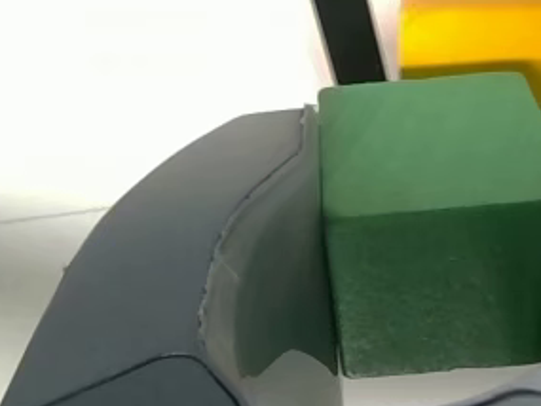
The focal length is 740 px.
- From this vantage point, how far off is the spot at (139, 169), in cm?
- 29.1cm
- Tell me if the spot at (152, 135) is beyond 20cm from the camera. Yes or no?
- yes
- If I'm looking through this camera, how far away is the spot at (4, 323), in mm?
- 363mm
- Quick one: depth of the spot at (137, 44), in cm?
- 26.0cm
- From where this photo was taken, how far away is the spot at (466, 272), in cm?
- 11.1cm
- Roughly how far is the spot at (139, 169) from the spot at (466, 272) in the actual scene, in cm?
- 19.9cm
